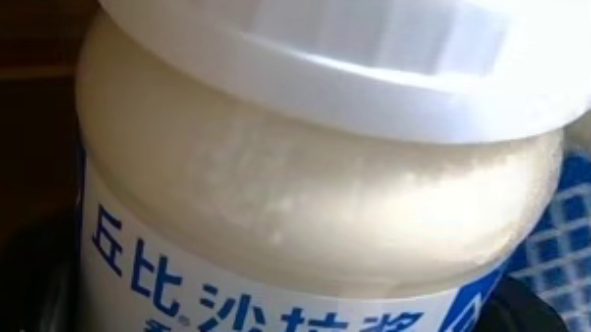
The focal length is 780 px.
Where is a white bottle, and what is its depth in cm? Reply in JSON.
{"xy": [366, 6], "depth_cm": 5.6}
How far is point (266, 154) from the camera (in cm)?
6.5
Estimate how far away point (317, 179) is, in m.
0.065
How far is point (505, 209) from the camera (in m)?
0.070
